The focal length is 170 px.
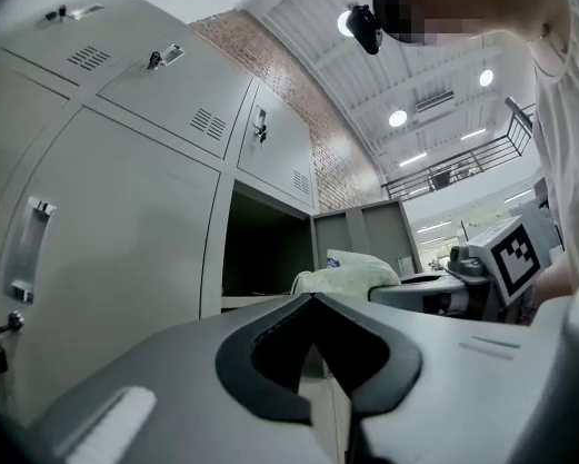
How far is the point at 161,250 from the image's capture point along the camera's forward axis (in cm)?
19.0

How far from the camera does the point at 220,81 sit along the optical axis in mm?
332

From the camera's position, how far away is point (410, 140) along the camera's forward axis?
405.0 centimetres

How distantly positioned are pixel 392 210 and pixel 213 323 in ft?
1.476

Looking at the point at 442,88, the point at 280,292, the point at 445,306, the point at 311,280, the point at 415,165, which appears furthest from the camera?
the point at 415,165

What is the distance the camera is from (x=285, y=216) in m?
0.442

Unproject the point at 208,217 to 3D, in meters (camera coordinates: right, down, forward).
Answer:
(-0.127, -0.021, 0.252)

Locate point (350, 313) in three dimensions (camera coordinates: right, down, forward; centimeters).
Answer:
(3.0, 4.2, 7.8)

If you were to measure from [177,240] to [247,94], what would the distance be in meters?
0.461

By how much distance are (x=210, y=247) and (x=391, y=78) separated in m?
5.271

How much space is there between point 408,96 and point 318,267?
5565 millimetres

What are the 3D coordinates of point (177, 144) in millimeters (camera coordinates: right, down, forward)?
(-190, -140, 232)

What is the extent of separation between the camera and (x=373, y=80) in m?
2.874

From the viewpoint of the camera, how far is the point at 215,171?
0.279m

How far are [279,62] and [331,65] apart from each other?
1934mm

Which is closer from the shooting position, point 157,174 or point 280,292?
point 157,174

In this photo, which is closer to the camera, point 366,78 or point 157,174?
point 157,174

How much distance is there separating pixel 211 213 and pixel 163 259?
0.101 m

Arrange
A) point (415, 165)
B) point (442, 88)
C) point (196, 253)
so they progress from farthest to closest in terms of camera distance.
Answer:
point (415, 165) > point (442, 88) > point (196, 253)

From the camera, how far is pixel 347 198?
199.6cm

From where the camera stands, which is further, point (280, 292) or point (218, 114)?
point (280, 292)

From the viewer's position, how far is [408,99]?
3.125m

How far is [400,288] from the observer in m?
0.155
